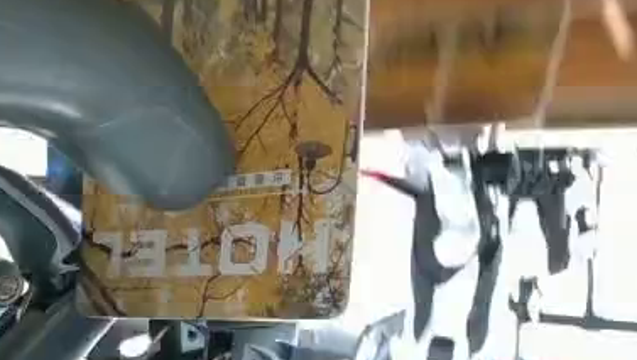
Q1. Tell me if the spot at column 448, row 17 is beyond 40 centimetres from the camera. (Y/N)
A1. N

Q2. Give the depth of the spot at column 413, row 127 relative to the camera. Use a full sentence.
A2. In this image, the depth of the spot at column 413, row 127 is roughly 15.4 centimetres.

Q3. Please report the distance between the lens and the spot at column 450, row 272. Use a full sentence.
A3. Looking through the camera, the spot at column 450, row 272 is about 192.1 centimetres away.

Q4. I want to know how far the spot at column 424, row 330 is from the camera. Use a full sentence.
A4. The spot at column 424, row 330 has a depth from the camera of 196.7 centimetres.

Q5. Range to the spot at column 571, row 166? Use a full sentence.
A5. The depth of the spot at column 571, row 166 is 413.9 centimetres.

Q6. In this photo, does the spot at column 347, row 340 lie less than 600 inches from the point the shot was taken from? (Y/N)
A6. Y

